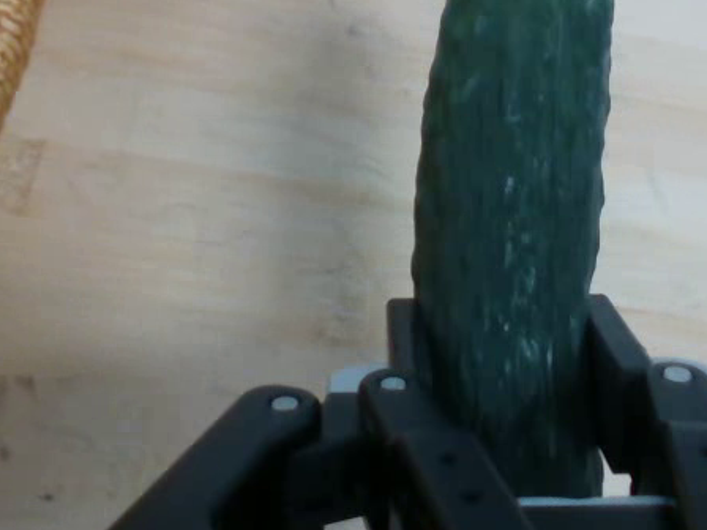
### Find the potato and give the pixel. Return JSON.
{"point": null}

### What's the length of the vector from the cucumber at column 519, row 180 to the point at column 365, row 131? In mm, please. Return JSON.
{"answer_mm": 132}

